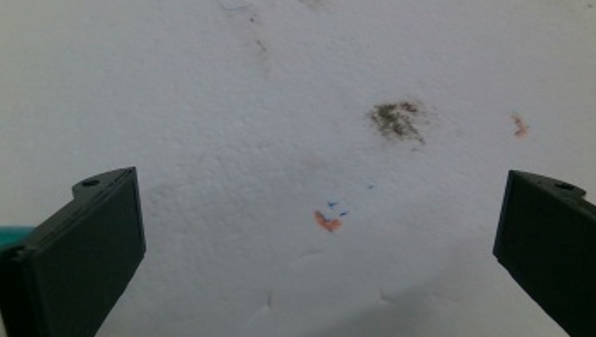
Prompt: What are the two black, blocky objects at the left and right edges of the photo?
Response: Gripper fingers

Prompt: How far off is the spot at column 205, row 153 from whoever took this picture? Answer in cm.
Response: 12.9

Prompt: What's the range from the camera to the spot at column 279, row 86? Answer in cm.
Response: 14.8

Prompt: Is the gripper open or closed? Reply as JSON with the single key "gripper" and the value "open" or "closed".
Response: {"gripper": "open"}

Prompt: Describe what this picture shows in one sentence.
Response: A gripper's two black fingers are spread apart over a pale, textured surface marked with a dark greenish-brown smudge and a few small orange and blue specks, with a bit of teal at the left edge.

